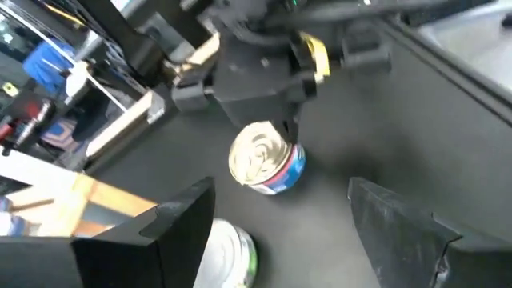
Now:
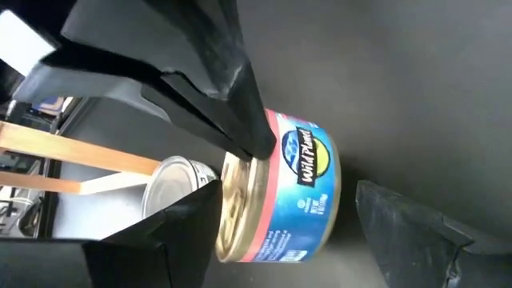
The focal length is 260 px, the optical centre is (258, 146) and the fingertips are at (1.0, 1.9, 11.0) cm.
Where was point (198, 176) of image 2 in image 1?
[240, 240]
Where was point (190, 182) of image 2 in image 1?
[234, 248]
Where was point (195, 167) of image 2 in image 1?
[239, 232]
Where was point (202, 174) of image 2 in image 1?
[243, 238]
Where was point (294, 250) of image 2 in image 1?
out of view
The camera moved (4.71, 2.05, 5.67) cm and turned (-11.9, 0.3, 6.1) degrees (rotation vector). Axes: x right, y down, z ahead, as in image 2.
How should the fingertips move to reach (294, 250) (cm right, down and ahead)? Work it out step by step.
Same point in image 1: out of view, so can't triangulate
Estimated depth: about 11.8 cm
Right of the camera = (x - centre x) * depth / focal length = (294 - 258) * 11.8 / 260 = 1.6 cm
Down from the camera = (y - centre y) * depth / focal length = (250 - 146) * 11.8 / 260 = 4.7 cm
From the fingertips = (right, down, depth) - fingertips = (1.6, 4.7, 11.8) - (1.0, 1.9, 11.0) = (0.6, 2.8, 0.8) cm
If I closed now, would that point be between the fingertips? no
